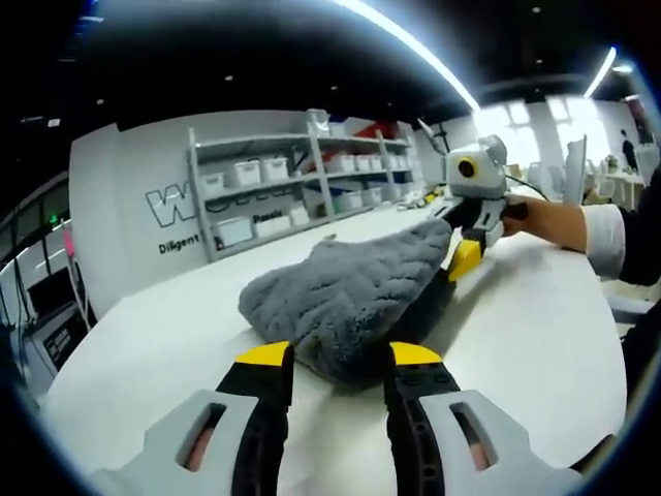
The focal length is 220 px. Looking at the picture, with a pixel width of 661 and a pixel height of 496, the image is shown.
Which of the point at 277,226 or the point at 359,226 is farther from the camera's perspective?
the point at 277,226

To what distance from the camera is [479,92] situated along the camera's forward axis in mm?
3211

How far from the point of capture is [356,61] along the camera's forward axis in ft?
8.136

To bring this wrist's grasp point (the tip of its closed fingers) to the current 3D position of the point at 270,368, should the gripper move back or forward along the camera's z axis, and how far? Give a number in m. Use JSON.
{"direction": "back", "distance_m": 0.039}

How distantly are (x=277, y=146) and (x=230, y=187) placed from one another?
875 millimetres

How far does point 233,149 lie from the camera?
2.230 meters

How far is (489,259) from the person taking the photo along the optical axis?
10.83 inches

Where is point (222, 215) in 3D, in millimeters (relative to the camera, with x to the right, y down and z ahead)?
(-1400, -399, 2459)

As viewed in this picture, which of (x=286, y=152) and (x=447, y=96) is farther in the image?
(x=447, y=96)

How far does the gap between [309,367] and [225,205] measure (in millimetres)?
2739

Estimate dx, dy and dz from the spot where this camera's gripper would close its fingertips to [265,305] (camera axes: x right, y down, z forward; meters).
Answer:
(-0.066, 0.007, 0.082)

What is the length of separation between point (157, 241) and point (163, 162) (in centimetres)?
105.1

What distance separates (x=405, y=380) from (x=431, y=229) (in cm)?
14.4

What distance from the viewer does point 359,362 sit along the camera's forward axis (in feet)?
0.441

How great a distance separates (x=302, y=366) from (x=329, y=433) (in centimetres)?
7.8

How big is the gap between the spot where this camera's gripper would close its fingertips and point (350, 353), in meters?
0.024

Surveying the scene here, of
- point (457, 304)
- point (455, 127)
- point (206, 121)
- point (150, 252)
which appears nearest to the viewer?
point (457, 304)

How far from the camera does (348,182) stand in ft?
12.748

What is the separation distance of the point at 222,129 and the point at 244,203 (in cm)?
127.4

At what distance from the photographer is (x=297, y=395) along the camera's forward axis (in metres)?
0.135

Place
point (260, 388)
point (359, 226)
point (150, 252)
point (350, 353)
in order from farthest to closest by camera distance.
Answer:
point (150, 252) → point (359, 226) → point (350, 353) → point (260, 388)

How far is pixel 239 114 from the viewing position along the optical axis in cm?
272.9

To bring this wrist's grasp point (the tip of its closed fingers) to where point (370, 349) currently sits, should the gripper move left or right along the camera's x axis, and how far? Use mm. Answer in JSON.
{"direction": "right", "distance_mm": 27}

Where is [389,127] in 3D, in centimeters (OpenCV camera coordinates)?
(135.5, -294.7, 469.3)

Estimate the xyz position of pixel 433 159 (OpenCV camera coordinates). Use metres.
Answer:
(2.614, -2.329, 5.062)

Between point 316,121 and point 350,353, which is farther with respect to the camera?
point 316,121

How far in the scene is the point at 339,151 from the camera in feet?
11.731
